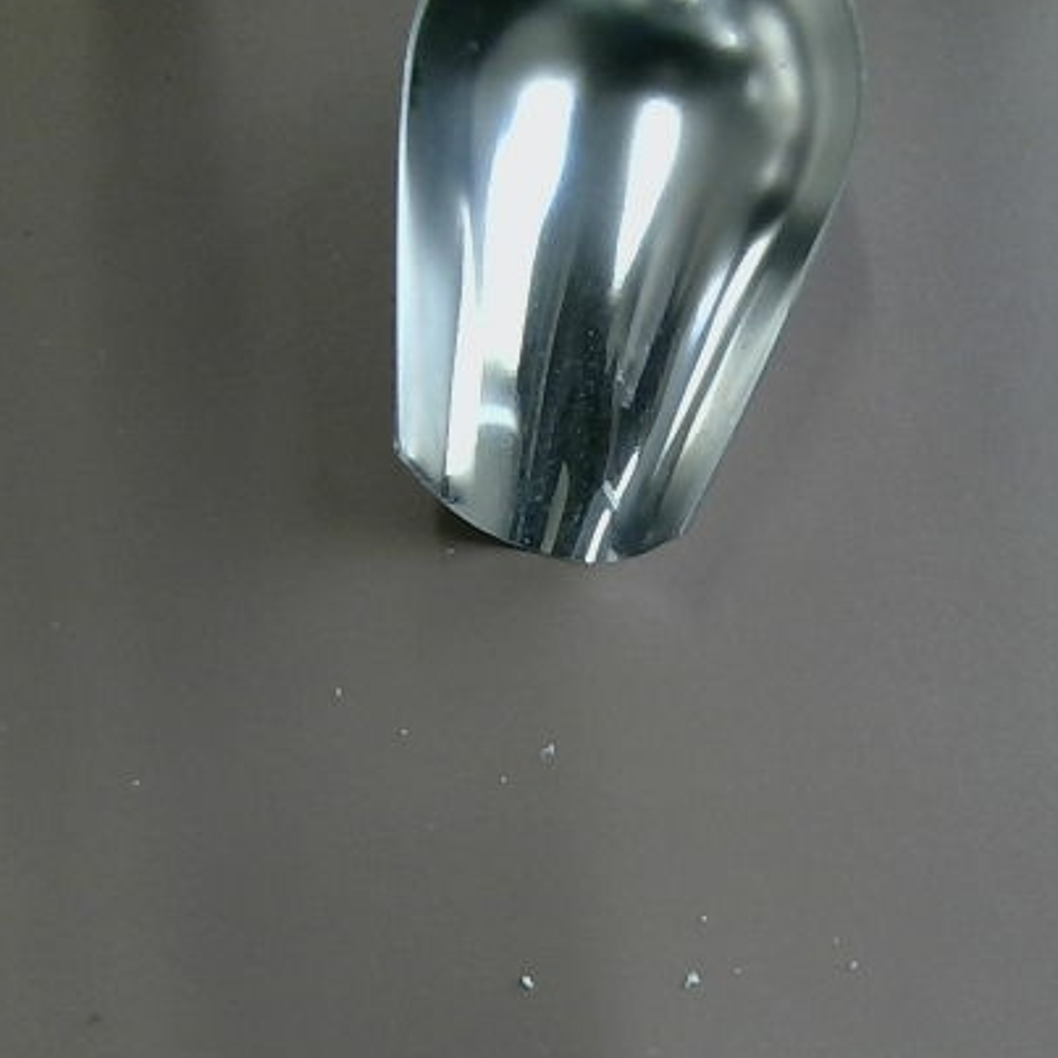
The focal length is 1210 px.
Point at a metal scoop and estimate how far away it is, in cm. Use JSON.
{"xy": [610, 284], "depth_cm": 27.3}
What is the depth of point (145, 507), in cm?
29.8
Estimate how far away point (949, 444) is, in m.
0.289
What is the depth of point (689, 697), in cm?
29.1
